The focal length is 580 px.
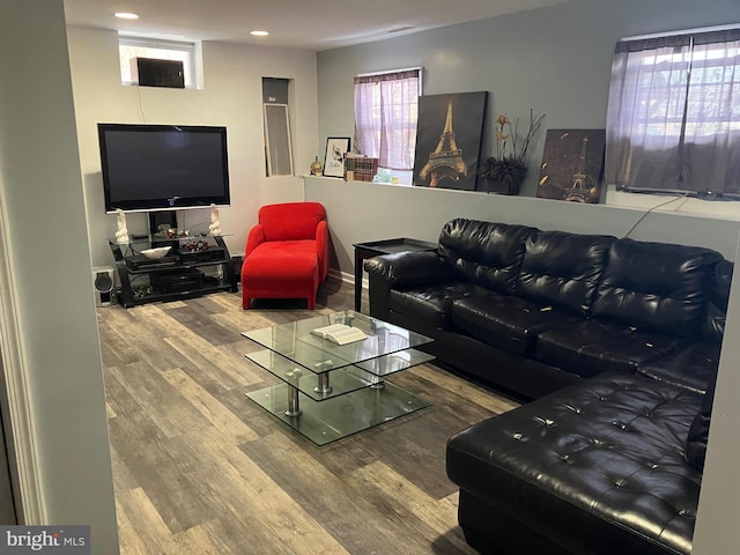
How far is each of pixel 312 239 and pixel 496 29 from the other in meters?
2.60

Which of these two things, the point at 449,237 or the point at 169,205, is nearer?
the point at 449,237

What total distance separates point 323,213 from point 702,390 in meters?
4.16

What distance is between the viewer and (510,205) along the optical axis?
4.25 m

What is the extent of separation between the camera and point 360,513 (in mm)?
2332

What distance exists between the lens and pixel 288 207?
5836 mm

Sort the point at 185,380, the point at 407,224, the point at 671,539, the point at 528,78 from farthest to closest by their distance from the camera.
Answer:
the point at 407,224 → the point at 528,78 → the point at 185,380 → the point at 671,539

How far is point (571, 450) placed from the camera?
1.95 metres

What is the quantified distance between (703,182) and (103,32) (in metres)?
4.81

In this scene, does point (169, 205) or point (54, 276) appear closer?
point (54, 276)

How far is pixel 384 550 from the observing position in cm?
212

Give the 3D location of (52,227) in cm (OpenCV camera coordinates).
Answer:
(-68, -11, 124)

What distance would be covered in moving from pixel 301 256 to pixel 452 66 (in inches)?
81.1

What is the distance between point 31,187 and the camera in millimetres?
1204

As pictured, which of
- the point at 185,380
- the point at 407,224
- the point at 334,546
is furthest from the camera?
the point at 407,224

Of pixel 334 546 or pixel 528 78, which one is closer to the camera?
pixel 334 546

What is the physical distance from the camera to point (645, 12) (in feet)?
11.7

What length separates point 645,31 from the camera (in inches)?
141

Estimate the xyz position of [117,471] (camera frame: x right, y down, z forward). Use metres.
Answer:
(-1.14, 0.87, 2.61)

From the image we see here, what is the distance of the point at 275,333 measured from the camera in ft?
11.0

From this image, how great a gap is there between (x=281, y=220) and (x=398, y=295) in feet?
7.22

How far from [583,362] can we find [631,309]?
21.0 inches

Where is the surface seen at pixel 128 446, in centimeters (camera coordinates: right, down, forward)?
(-117, 82, 282)
